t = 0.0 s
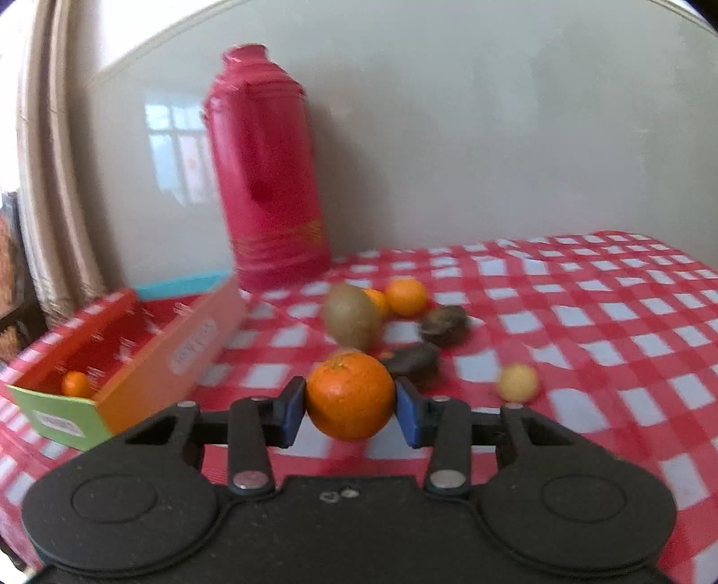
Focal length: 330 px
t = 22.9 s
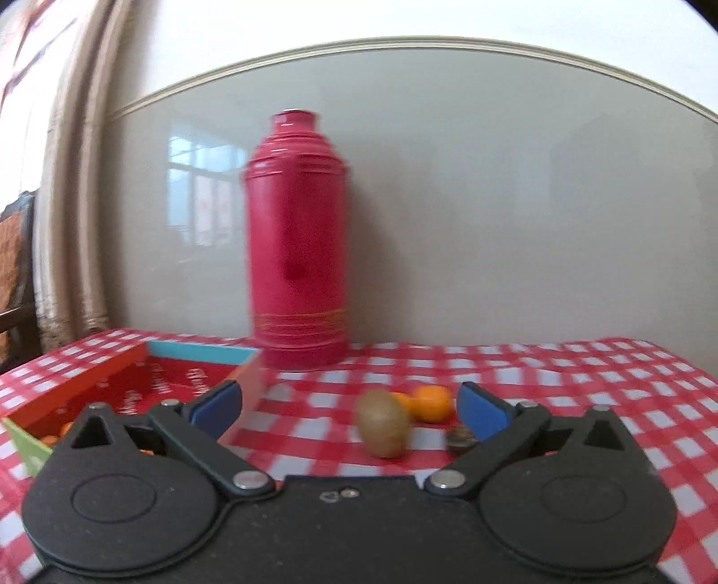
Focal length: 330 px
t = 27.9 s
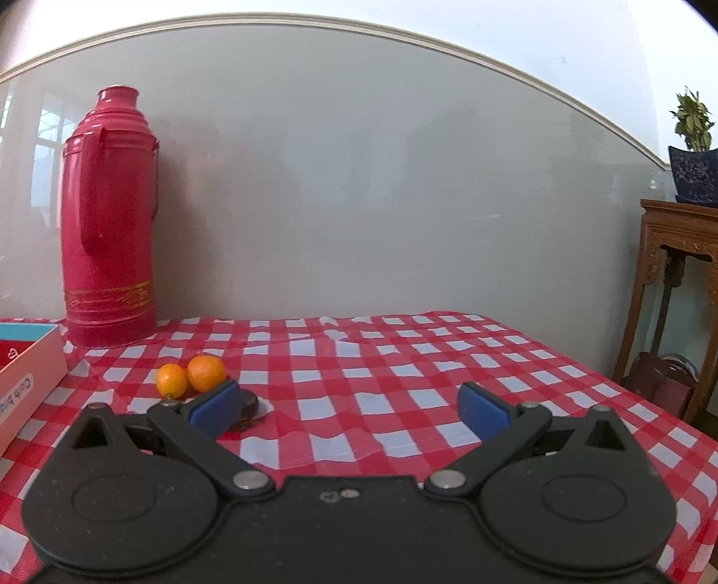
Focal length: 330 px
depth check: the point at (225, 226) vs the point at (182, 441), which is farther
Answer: The point at (225, 226).
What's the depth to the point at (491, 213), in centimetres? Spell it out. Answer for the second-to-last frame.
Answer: Fifty centimetres.
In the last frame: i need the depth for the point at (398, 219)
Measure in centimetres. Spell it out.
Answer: Fifty-seven centimetres.
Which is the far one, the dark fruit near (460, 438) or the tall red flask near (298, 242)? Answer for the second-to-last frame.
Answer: The tall red flask.
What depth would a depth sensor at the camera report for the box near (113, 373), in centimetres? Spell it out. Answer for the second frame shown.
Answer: Thirty centimetres.
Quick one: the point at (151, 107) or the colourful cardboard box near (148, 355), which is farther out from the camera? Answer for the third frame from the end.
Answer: The point at (151, 107).
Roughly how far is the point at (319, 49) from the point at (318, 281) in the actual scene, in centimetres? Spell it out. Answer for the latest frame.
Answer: Forty-three centimetres.
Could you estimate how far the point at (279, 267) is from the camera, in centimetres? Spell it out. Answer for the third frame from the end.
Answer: Forty-four centimetres.
